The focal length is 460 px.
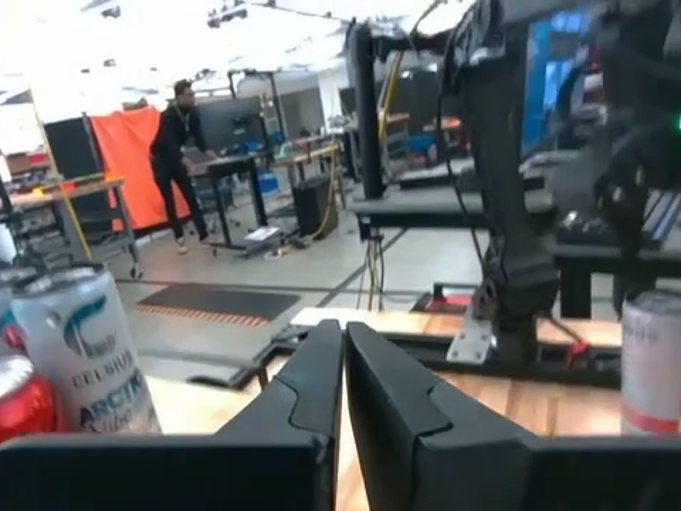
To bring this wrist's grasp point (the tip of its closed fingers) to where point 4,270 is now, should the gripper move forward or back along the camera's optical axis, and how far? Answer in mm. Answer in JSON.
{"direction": "forward", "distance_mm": 182}

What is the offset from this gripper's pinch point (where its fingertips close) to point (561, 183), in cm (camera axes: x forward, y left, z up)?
(26.7, -17.2, 7.6)

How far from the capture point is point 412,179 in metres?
1.170

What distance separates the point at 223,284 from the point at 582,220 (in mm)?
3029

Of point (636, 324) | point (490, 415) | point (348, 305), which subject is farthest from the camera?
point (348, 305)

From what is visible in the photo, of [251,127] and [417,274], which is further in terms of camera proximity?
[251,127]

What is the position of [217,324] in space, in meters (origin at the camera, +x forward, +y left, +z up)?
(2.878, 0.790, -0.440)

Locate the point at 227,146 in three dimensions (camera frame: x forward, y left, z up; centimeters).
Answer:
(408.3, 102.6, 97.9)

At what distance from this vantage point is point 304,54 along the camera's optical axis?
4.907m

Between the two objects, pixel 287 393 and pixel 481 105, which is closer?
pixel 287 393

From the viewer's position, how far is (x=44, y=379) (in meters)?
0.223

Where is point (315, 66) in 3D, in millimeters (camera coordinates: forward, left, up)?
(4970, 281, 2047)

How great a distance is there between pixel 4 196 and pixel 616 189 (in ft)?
10.922

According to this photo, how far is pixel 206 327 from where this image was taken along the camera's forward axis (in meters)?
2.880

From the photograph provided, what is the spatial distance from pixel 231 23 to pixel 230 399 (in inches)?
199.52

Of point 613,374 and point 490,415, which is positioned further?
point 613,374

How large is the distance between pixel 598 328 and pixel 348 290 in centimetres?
243.5

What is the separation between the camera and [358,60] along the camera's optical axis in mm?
1035

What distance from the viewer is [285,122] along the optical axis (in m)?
4.960

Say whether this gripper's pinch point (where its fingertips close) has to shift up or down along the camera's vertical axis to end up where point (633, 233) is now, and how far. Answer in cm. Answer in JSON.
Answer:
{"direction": "up", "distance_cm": 4.1}

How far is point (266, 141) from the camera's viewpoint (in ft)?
13.972

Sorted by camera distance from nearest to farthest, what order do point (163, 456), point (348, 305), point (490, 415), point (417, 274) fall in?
point (163, 456) < point (490, 415) < point (348, 305) < point (417, 274)

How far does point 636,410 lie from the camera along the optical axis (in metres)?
0.457

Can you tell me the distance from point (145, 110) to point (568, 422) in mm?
5013

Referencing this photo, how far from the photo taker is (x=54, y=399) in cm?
22.2

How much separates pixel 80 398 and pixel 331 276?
3174mm

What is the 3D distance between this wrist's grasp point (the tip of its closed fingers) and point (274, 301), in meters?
3.035
